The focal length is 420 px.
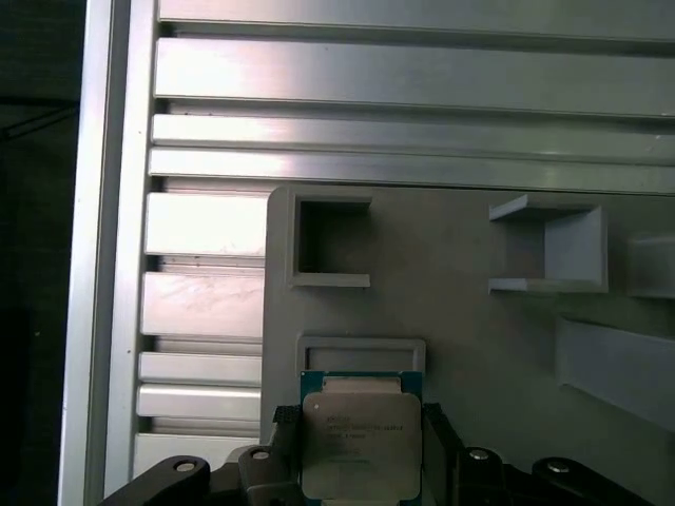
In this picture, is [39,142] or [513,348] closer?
[513,348]

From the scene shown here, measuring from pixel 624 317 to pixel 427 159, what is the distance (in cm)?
12.3

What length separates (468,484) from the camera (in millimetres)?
99

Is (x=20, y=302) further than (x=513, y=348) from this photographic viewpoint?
Yes

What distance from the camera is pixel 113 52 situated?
213 millimetres

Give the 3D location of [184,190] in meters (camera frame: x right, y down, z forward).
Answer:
(-0.077, -0.034, 0.213)

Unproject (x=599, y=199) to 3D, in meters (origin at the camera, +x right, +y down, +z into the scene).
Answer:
(0.130, -0.028, 0.204)

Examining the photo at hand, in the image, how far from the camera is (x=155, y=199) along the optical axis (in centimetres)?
20.9

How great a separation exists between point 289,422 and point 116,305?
0.119 metres

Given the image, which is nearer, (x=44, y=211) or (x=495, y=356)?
(x=495, y=356)

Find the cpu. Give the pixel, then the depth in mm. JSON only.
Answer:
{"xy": [362, 447], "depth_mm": 148}

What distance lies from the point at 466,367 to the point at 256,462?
124 mm

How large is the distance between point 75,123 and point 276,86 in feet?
3.619

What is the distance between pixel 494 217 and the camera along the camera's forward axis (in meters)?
0.198

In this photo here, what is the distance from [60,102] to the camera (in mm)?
931

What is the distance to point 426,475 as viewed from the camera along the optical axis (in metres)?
0.139

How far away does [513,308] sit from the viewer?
20.1 centimetres

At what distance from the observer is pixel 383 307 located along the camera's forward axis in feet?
0.656
